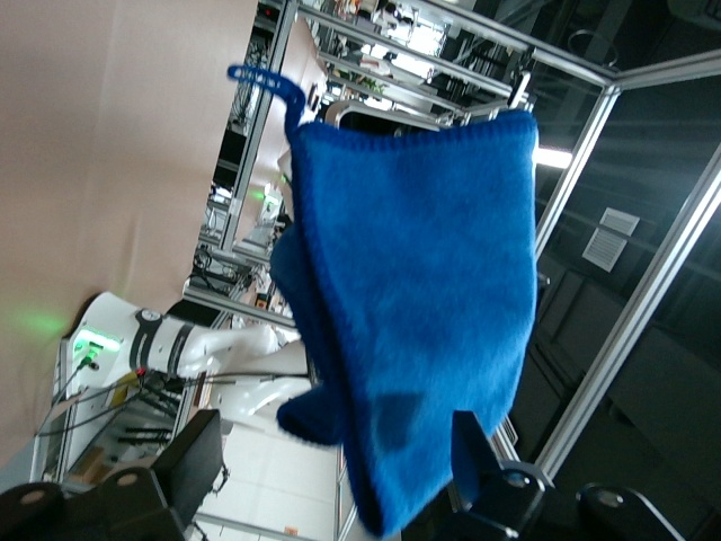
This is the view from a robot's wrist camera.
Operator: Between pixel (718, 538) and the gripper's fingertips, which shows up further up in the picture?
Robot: the gripper's fingertips
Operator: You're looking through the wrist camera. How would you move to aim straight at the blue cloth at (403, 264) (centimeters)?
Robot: right 2 centimeters, up 7 centimeters
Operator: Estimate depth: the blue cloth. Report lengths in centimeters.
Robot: about 16 centimeters
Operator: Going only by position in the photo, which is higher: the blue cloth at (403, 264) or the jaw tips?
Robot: the blue cloth at (403, 264)
